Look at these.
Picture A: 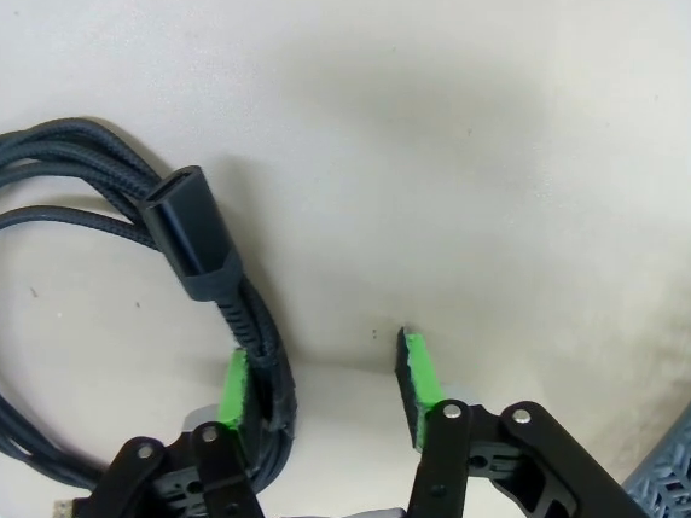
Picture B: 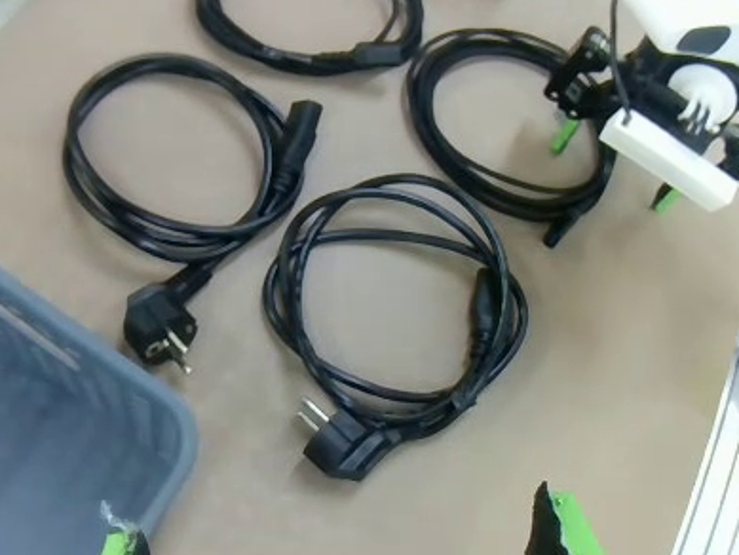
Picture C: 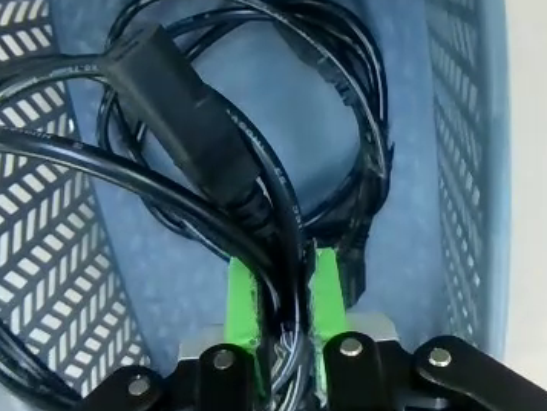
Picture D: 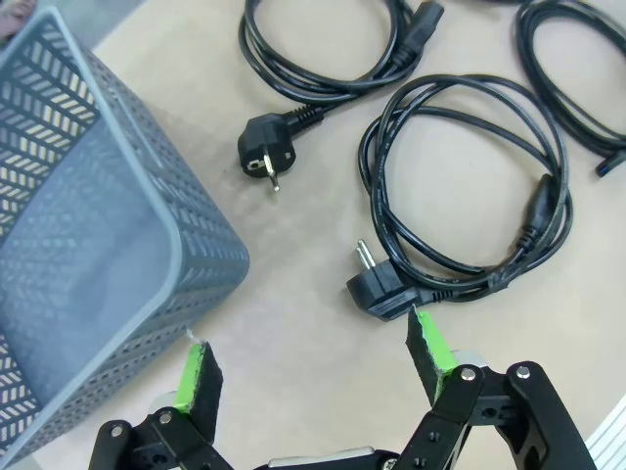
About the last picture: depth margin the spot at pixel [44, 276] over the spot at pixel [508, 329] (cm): 3.8
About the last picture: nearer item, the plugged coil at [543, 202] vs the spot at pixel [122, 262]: plugged coil at [543, 202]
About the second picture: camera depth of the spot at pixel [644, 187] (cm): 51.9
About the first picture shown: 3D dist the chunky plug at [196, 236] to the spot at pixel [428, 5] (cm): 8.9
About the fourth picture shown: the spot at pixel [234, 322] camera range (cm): 24.6
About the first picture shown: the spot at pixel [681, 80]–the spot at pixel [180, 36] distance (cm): 17.7
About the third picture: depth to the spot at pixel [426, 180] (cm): 29.1
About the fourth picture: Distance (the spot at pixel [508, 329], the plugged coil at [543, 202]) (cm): 9.5
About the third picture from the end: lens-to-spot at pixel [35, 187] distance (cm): 40.0
